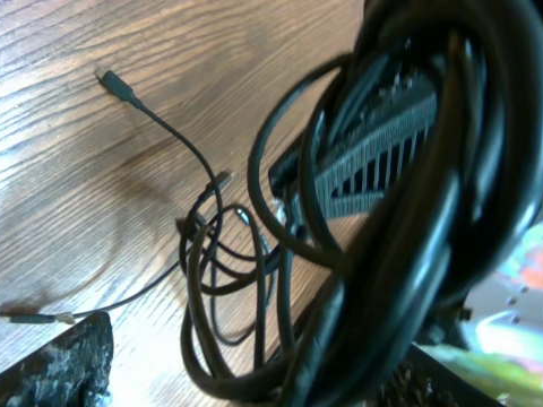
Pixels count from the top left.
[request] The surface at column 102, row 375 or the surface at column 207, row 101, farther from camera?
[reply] The surface at column 207, row 101
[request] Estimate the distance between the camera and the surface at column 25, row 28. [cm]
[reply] Approximately 23.4cm
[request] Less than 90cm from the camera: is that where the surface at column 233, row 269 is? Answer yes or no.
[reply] Yes
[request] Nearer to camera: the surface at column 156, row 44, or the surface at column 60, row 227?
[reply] The surface at column 60, row 227
